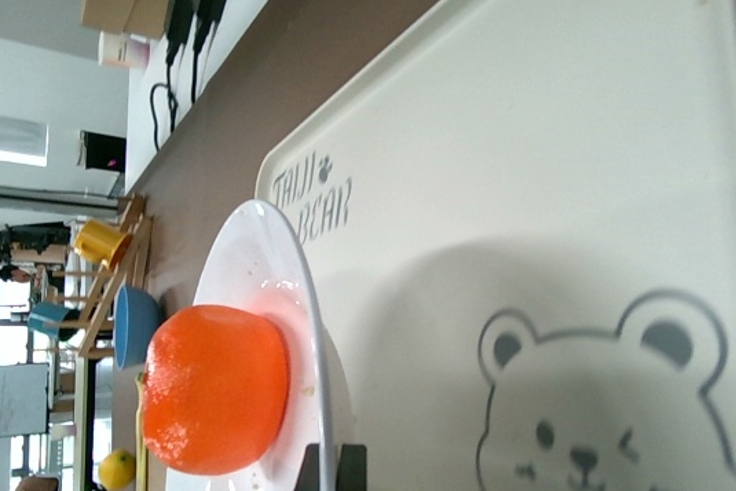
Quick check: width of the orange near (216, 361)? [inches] Around 2.1 inches across.
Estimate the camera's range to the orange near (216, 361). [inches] The camera is 8.0 inches from the orange near (216, 361).
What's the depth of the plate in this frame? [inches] Maybe 9.1 inches.
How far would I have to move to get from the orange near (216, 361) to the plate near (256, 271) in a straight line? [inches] approx 1.8 inches
